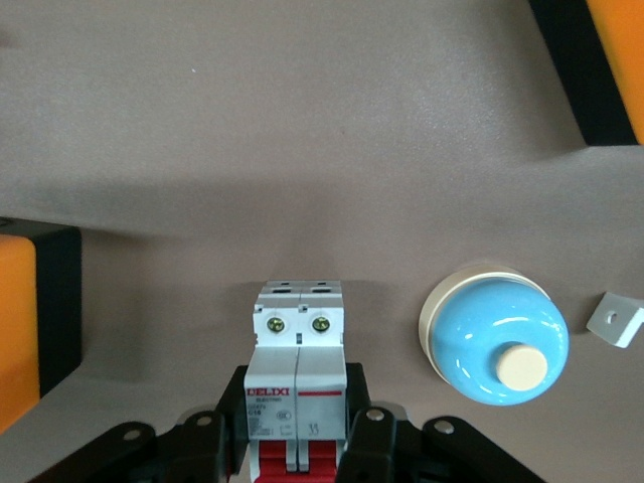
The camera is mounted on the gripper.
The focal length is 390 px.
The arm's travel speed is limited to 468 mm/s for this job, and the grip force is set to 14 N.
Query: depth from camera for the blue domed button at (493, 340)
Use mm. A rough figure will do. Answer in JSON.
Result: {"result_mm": 160}
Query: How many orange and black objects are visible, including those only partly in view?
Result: Two objects
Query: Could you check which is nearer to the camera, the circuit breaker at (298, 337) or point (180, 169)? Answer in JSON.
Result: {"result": "circuit breaker at (298, 337)"}
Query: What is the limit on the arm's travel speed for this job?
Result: The arm's travel speed is limited to 468 mm/s.
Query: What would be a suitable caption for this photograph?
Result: Gripper at a circuit breaker on a grey surface
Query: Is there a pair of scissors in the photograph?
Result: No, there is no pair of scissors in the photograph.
